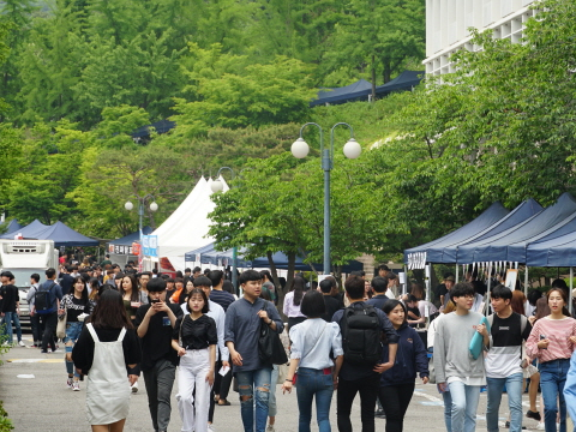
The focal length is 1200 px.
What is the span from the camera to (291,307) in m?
19.3

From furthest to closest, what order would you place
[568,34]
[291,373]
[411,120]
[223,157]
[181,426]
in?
[223,157] > [411,120] > [568,34] > [181,426] > [291,373]

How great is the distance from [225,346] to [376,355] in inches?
88.5

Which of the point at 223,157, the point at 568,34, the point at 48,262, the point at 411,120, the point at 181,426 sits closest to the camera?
the point at 181,426

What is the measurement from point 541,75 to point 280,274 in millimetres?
29312

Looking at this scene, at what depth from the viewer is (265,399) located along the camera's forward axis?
12.3 m

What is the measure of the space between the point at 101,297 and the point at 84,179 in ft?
189

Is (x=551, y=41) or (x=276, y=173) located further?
(x=276, y=173)

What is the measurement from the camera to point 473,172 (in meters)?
26.5

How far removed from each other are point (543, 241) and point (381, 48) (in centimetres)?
5690

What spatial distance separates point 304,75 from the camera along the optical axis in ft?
239

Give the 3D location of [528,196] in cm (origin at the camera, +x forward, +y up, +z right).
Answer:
(2460, 41, 494)

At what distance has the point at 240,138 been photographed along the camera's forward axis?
61154mm

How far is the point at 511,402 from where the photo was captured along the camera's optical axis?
481 inches

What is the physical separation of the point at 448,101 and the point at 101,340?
20.4 m

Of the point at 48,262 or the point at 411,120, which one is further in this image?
the point at 48,262

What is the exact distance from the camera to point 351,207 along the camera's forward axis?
3481cm

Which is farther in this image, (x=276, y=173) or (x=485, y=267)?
(x=276, y=173)

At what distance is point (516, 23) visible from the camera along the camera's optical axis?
47856 mm

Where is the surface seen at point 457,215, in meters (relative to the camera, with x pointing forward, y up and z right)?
(29.12, 0.01, 4.12)

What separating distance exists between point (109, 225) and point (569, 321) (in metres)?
58.4

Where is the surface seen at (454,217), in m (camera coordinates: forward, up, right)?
(29.20, -0.04, 4.04)

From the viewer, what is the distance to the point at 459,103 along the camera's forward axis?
28939mm
